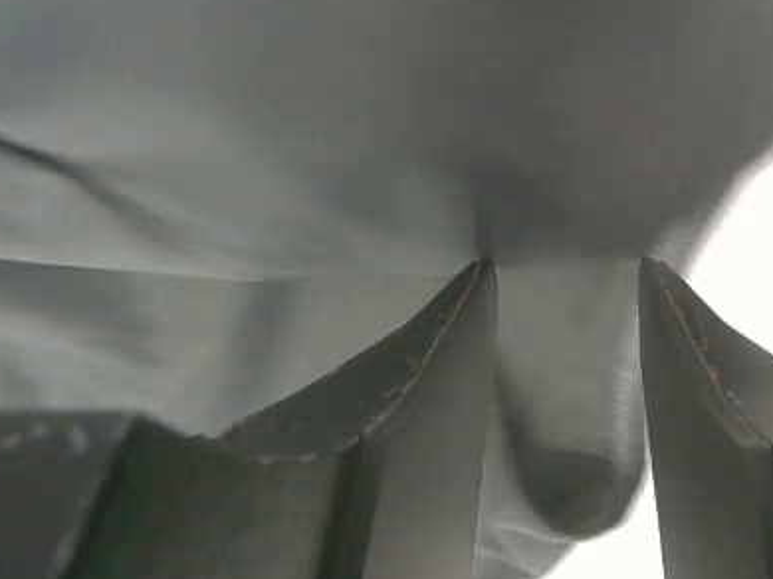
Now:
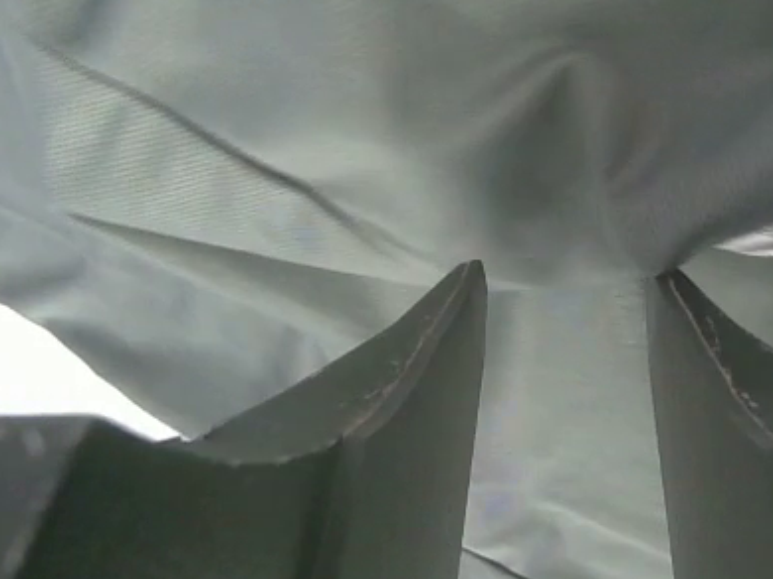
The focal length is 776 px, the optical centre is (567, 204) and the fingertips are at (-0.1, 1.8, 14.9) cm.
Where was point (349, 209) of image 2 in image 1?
[143, 200]
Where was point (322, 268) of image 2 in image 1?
[77, 267]
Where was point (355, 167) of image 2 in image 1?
[159, 152]
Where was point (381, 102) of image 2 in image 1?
[215, 83]
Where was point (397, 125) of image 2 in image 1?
[231, 110]
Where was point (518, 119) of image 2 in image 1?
[366, 103]
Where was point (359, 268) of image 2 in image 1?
[133, 265]
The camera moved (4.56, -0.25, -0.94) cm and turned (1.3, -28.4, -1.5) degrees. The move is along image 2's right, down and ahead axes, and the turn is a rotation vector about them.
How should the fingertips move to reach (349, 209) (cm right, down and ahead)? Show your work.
Same point in image 1: (143, 200)
Lens distortion: small
With the camera's turn undone = (143, 200) rotated by (-1.3, 28.4, 1.5) degrees = (564, 212)
Disparity in x = 564 - 349 = 215 px
Pixels from centre = 564 - 567 = -3 px
Depth = (focal length * move right - pixels from centre * move ahead) / disparity = (776 * 4.56 - (-3) * (-0.94)) / 215 = (3538.56 - 2.82) / 215 = 3535.74 / 215 = 16.4 cm
Right of the camera = (x - centre x) * depth / focal length = (349 - 567) * 16.4 / 776 = -4.6 cm
Down from the camera = (y - centre y) * depth / focal length = (209 - 204) * 16.4 / 776 = 0.1 cm
Offset = (right, down, depth) - fingertips = (-4.6, 0.1, 16.4) - (-0.1, 1.8, 14.9) = (-4.5, -1.7, 1.5) cm
Between the fingers? no
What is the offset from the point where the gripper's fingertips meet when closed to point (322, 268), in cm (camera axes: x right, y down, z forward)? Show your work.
Same point in image 1: (77, 267)
Lens distortion: small
With the camera's turn undone = (77, 267) rotated by (-1.3, 28.4, 1.5) degrees = (513, 268)
Disparity in x = 513 - 322 = 191 px
Pixels from centre = 513 - 567 = -54 px
Depth = (focal length * move right - pixels from centre * move ahead) / disparity = (776 * 4.56 - (-54) * (-0.94)) / 191 = (3538.56 - 50.76) / 191 = 3487.8 / 191 = 18.3 cm
Right of the camera = (x - centre x) * depth / focal length = (322 - 567) * 18.3 / 776 = -5.8 cm
Down from the camera = (y - centre y) * depth / focal length = (268 - 204) * 18.3 / 776 = 1.5 cm
Offset = (right, down, depth) - fingertips = (-5.8, 1.5, 18.3) - (-0.1, 1.8, 14.9) = (-5.7, -0.3, 3.4) cm
Between the fingers? no
